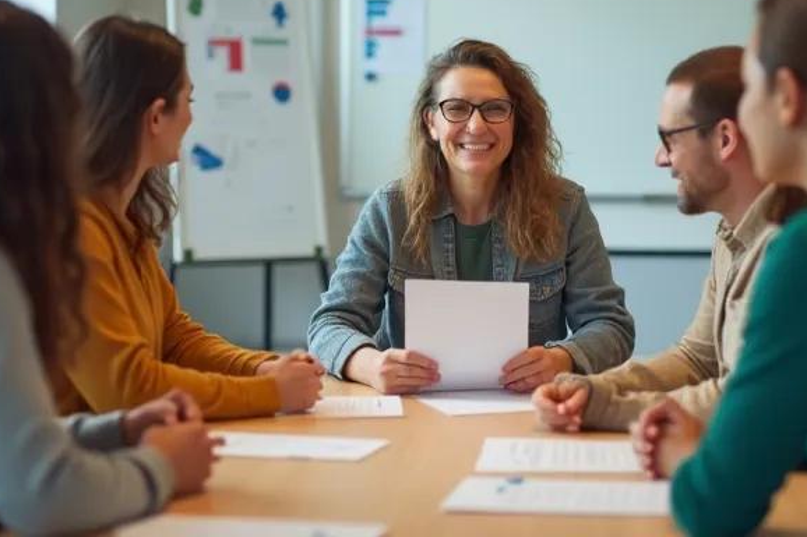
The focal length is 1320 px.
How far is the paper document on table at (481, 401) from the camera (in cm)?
225.2
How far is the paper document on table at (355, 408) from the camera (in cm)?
219.5
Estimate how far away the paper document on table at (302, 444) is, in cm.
189.6
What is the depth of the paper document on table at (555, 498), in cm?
161.9
